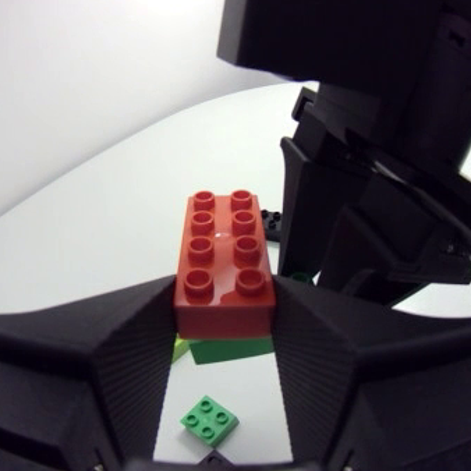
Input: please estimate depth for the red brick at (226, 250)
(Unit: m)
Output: Approximately 0.112 metres.
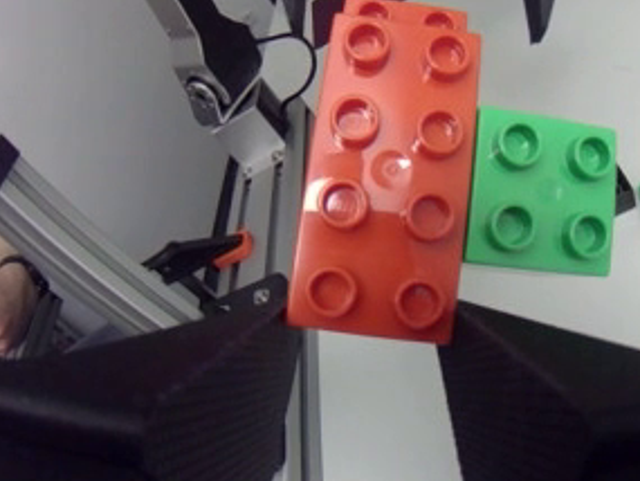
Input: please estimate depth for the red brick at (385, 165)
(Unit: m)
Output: Approximately 0.096 metres.
